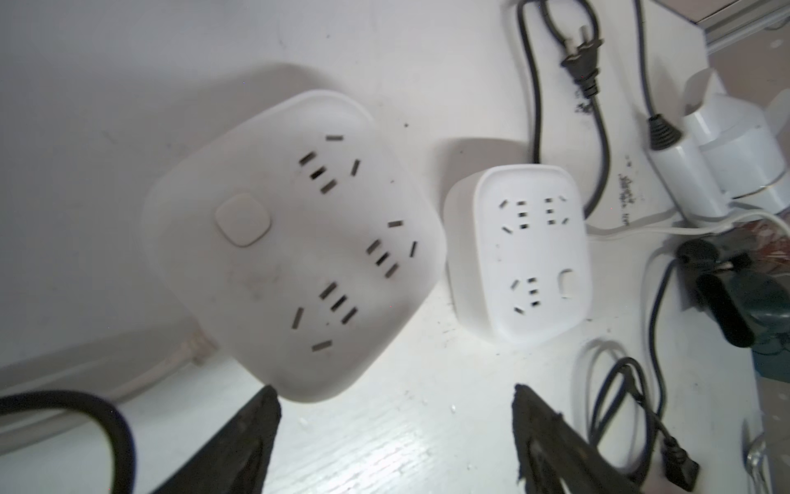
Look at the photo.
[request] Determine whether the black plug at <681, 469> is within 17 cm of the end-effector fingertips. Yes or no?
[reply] No
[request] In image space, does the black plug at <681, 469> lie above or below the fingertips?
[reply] Below
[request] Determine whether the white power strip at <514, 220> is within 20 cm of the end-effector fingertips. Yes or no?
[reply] Yes
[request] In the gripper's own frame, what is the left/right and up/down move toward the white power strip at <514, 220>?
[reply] Right: 6.8 cm, up: 2.8 cm
